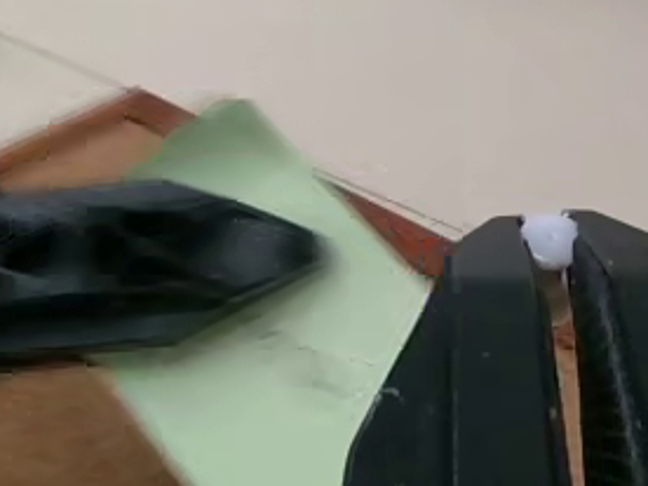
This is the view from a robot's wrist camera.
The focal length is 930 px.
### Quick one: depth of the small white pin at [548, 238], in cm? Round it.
9 cm

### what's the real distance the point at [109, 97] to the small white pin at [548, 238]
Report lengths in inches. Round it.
15 in

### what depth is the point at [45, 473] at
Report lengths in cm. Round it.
25 cm

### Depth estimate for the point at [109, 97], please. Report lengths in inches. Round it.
17 in

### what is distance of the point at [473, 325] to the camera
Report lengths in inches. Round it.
3 in

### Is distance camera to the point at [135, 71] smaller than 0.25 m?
no

